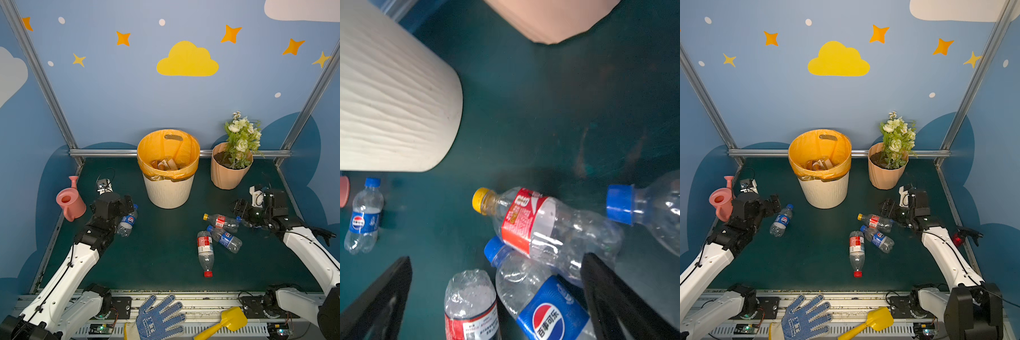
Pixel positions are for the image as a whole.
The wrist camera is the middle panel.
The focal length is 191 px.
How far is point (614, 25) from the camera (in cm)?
21.3
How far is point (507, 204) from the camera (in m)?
0.204
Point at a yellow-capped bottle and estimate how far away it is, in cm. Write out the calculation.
Position in the image: (540, 224)
Opposite edges: (482, 188), (613, 264)
Size in pixels = √((613 − 482)² + (264 − 188)²) = 151 px
Actual size ≈ 14.9 cm
Distance = focal length × actual size ÷ size in pixels = 191 × 14.9 ÷ 151 = 18.8 cm
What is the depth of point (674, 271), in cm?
15.9
